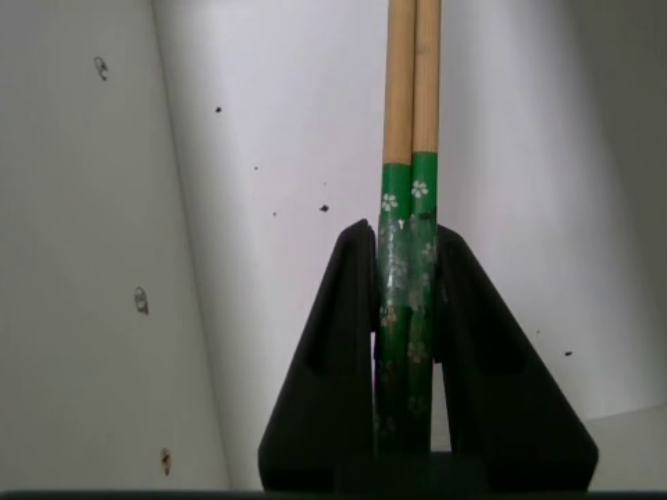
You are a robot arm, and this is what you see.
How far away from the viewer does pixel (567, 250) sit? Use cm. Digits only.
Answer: 22.1
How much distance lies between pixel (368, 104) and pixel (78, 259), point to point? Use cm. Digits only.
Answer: 15.9
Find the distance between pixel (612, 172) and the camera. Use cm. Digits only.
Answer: 22.2
